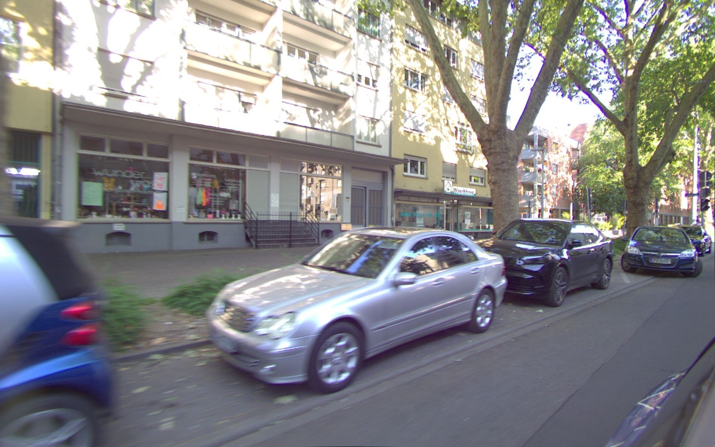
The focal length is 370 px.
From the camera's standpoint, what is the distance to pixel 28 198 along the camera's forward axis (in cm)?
1224

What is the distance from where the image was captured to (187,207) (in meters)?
14.9

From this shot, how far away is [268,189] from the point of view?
1727 centimetres

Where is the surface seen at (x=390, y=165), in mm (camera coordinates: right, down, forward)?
(2254, -3098, 22201)

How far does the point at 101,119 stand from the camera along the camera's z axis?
1264 cm

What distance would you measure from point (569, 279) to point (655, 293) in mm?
2485

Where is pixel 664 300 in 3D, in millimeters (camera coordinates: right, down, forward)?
(6112, 1520, 7243)

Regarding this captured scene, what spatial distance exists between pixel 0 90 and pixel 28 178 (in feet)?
36.5

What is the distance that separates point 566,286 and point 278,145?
13159 mm

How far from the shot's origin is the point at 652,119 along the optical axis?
70.3 feet

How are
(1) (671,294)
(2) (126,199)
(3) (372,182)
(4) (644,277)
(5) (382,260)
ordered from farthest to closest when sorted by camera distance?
(3) (372,182), (2) (126,199), (4) (644,277), (1) (671,294), (5) (382,260)

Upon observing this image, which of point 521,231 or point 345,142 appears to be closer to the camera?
point 521,231

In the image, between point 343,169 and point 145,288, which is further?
point 343,169

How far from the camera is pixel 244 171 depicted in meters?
17.3

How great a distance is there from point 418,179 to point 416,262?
19874 mm

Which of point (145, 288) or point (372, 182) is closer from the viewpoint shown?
point (145, 288)

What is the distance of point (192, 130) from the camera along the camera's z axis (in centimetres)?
1437

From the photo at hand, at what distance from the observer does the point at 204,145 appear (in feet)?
50.2

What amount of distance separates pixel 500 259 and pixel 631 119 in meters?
18.6

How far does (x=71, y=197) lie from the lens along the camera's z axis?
12.7 m

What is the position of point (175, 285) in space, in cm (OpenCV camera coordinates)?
(-366, 132, 764)

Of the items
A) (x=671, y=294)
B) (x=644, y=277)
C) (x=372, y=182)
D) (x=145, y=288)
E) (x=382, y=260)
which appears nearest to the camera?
(x=382, y=260)

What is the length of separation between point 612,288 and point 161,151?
53.6 feet
